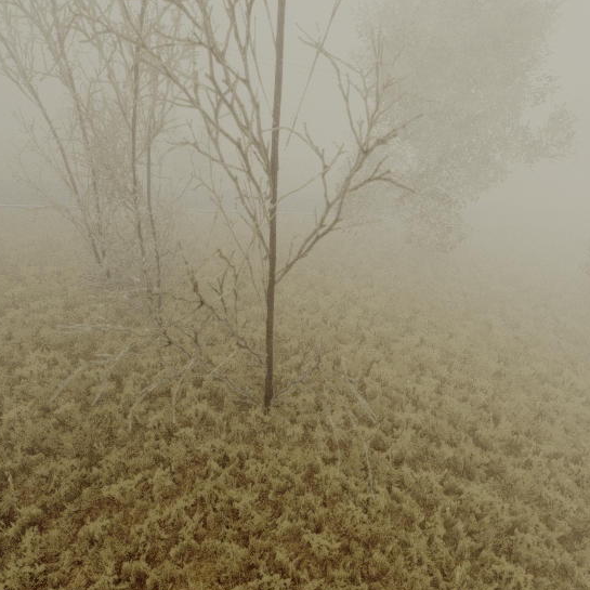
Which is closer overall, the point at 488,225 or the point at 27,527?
the point at 27,527

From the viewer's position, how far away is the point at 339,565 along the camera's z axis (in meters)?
6.29

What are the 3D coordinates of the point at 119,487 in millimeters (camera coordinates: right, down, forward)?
(-3151, 3473, 6713)

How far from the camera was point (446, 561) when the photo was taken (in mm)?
6403

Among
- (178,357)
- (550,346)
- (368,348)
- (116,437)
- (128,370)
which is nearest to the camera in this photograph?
(116,437)

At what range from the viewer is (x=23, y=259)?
1549 centimetres

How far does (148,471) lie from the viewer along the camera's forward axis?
7428 millimetres

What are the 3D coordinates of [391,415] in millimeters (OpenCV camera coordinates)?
(2527, 3094, 9040)

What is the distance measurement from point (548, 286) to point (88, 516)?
66.0 ft

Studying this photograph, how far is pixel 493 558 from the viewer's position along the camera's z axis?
626 cm

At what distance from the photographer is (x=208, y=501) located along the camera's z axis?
6934mm

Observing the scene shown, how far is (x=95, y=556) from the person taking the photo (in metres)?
6.25

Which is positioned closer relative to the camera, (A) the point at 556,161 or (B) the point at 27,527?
(B) the point at 27,527

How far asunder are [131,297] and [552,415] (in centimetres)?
1088

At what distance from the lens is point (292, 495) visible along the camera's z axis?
6.78 meters

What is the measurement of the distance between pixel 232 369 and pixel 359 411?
3646mm

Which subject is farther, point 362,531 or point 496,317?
point 496,317

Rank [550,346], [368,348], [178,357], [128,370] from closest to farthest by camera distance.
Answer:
[128,370]
[178,357]
[368,348]
[550,346]

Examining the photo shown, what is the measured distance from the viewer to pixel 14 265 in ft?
48.6

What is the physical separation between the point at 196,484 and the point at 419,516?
4.41 m

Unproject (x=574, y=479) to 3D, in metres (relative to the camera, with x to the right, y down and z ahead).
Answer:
(6.28, 4.11, 7.65)

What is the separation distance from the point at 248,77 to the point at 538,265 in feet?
69.1

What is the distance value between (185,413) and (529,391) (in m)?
9.86
